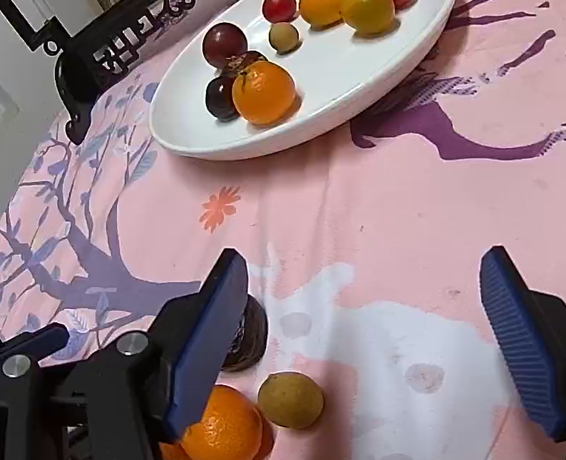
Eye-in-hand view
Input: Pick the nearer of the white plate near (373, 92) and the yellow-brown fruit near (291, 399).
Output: The yellow-brown fruit.
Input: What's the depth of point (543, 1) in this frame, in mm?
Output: ~220 mm.
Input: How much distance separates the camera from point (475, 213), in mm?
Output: ~179 mm.
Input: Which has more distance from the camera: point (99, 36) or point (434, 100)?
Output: Point (99, 36).
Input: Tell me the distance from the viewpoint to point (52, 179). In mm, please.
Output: ~487 mm.
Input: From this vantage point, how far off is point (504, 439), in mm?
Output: ~125 mm.
